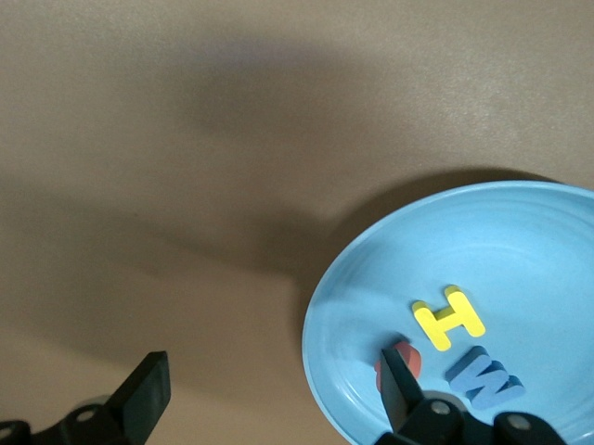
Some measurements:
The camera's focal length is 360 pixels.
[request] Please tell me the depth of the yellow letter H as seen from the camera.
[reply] 0.19 m
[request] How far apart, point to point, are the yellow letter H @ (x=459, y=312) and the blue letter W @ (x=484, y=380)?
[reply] 0.05 m
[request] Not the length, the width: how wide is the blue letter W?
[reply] 0.04 m
